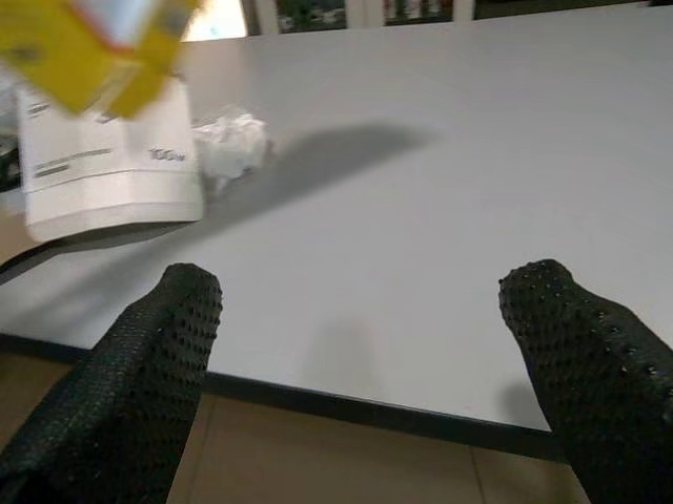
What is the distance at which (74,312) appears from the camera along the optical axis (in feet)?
0.677

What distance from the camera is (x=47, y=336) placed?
0.195 meters

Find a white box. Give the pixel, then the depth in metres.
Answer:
(110, 156), 0.243 metres

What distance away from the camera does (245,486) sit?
0.802m

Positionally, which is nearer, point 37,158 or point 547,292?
point 547,292

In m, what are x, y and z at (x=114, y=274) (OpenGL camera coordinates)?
(-0.118, -0.014, -0.226)

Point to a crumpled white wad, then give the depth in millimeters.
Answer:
[233, 142], 265 millimeters

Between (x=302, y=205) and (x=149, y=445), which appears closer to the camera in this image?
(x=149, y=445)

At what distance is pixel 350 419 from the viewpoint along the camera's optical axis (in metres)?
0.159

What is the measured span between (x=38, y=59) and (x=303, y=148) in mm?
184

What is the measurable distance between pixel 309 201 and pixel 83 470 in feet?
0.703

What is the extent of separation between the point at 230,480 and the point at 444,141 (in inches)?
30.77

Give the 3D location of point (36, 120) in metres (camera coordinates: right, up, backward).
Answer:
(-0.188, 0.080, -0.266)

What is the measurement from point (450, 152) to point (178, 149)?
0.176 m

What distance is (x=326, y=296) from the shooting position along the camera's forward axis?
0.634 ft

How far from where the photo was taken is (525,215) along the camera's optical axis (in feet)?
0.730

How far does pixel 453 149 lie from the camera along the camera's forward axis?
29.0cm

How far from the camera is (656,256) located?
0.618 feet

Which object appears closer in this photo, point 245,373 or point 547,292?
point 547,292
